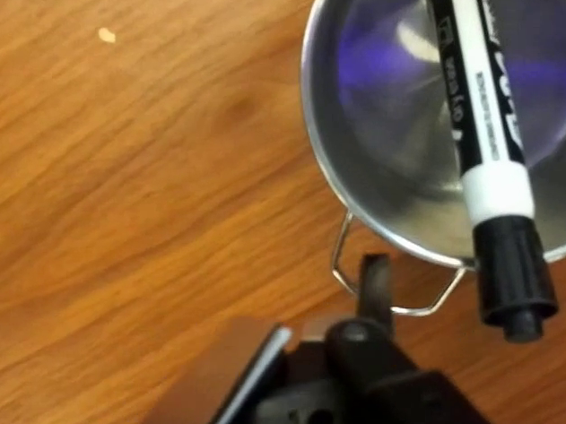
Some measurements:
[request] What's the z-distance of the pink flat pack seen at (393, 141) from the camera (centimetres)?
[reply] I can't find the pink flat pack in this picture.
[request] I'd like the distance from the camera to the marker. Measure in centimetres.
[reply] approx. 16.1 cm
